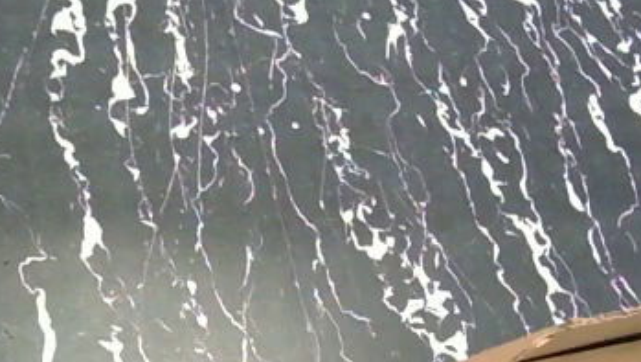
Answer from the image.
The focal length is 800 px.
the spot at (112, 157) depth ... 20 inches
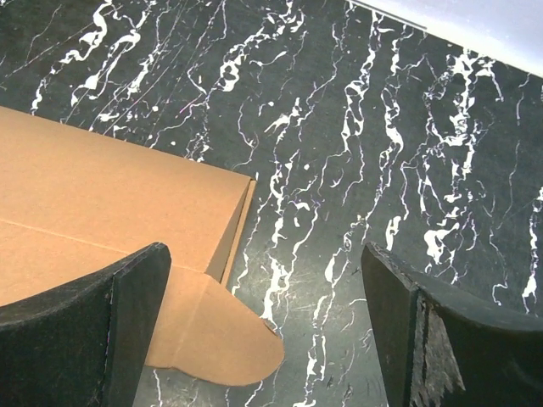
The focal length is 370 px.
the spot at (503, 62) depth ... 20 inches
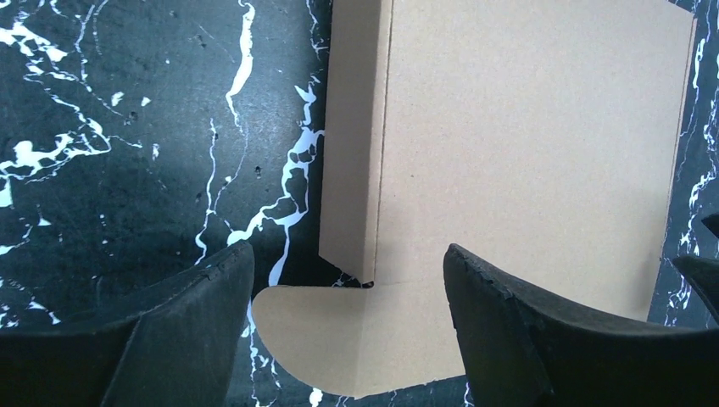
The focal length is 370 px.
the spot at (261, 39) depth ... 8 inches
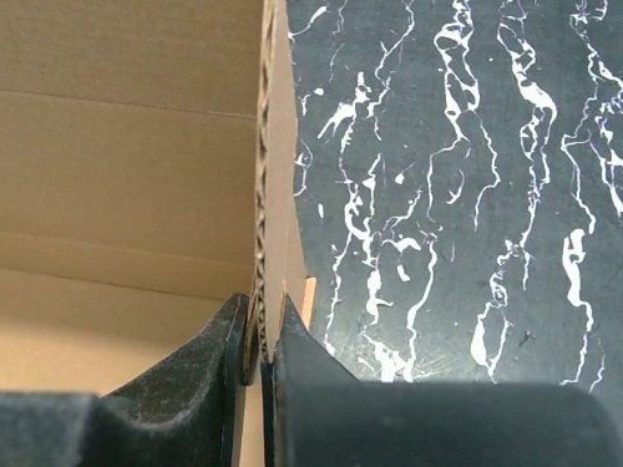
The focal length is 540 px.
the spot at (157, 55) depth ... 5 inches
